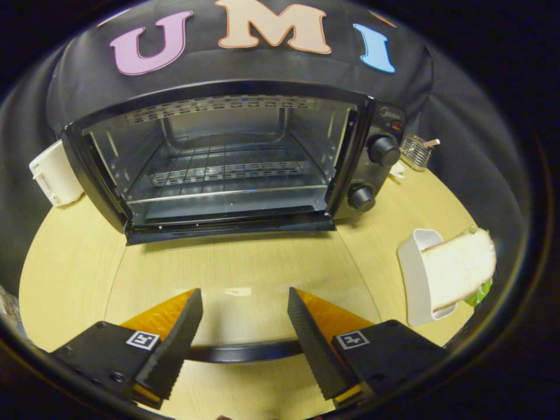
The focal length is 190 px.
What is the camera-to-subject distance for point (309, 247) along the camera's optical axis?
0.229 meters

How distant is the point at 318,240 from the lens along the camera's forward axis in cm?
23.9

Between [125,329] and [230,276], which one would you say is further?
[230,276]

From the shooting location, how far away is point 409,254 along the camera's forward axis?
0.666ft

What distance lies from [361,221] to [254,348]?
239 millimetres

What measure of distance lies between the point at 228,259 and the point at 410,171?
0.549m

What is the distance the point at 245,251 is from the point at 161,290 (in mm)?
110

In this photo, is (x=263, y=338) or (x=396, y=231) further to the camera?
(x=396, y=231)

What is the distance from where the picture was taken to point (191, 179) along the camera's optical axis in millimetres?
261

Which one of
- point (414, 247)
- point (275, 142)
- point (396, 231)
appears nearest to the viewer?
point (414, 247)

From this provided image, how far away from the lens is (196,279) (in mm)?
177

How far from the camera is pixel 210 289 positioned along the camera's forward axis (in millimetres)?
171

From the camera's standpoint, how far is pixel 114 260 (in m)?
0.169

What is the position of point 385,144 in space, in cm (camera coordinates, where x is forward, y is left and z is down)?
(15.5, -10.5, -7.2)

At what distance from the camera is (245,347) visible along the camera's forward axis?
0.128 metres

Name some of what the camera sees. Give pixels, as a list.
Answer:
- small wire basket (417, 150)
- white appliance (55, 172)
- round wooden table (67, 262)
- white dish (413, 274)
- black toaster oven (230, 157)

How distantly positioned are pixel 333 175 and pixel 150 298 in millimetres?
253

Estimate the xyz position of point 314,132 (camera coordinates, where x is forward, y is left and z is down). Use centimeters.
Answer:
(22.9, -4.8, -11.5)
